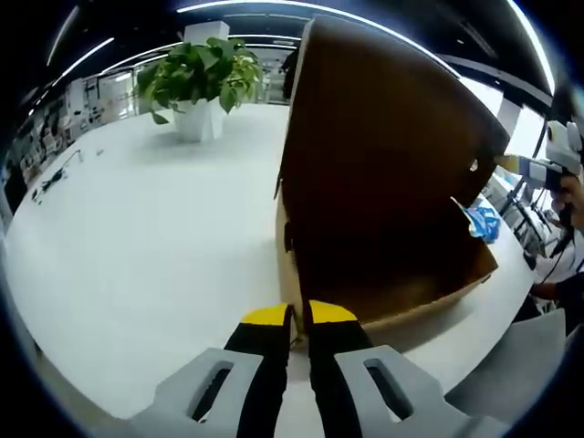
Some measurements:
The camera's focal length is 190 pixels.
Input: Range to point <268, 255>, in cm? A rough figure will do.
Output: The camera is 24 cm from point <268, 255>.
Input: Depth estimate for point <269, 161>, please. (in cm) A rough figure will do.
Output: 41 cm from the camera.
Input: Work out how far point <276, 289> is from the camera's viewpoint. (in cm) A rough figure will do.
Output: Somewhere near 20 cm.
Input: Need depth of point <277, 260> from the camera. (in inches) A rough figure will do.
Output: Somewhere near 9 in.
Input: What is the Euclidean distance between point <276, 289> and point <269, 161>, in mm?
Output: About 296 mm.
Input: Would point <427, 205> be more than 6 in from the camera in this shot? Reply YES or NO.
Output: YES
